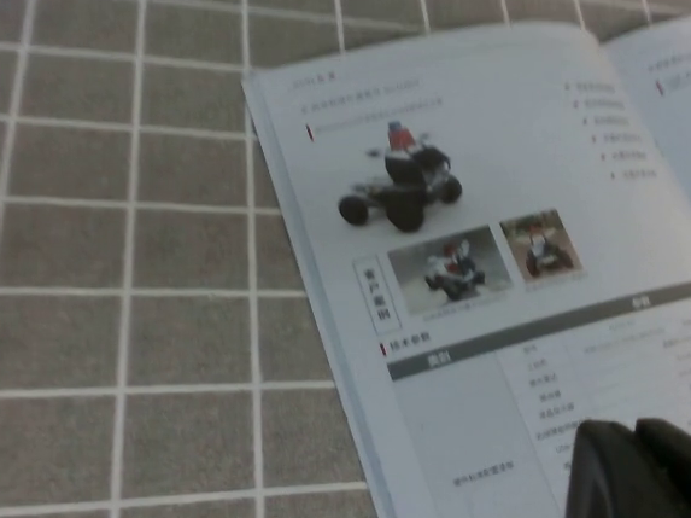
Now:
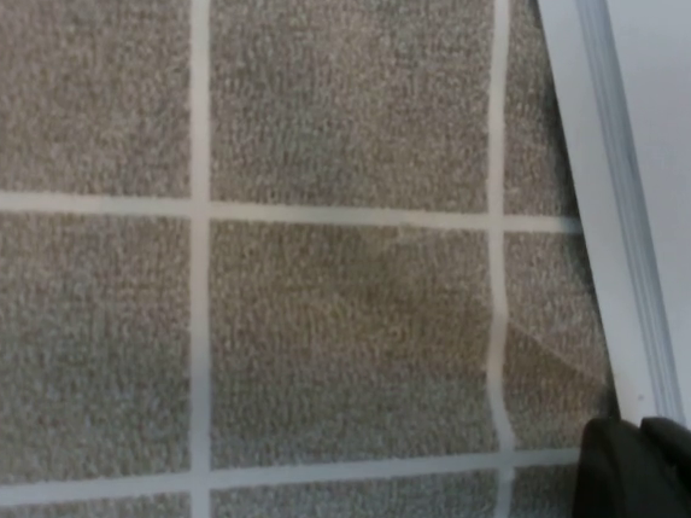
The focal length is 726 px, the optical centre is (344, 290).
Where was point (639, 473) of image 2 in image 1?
on the gripper
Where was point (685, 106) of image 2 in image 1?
[345, 238]
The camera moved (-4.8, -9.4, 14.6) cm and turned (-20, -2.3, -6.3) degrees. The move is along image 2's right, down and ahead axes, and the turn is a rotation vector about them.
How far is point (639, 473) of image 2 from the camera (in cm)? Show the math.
In image 1: it moves with the camera, so can't triangulate
Estimated depth ≈ 9.2 cm
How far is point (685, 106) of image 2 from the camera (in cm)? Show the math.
In image 1: (345, 238)
Lens distortion: small
Corrected for the turn = (345, 238) rotated by (20, 2.3, 6.3) degrees = (397, -32)
Disparity in x = 397 - 685 = -288 px
Pixels from centre = 397 - 344 = 53 px
Depth = (focal length · move right - pixels from centre · move ahead) / disparity = (726 · (-4.8) - 53 · 14.6) / (-288) = (-3484.8 - 773.8) / (-288) = -4258.6 / (-288) = 14.8 cm
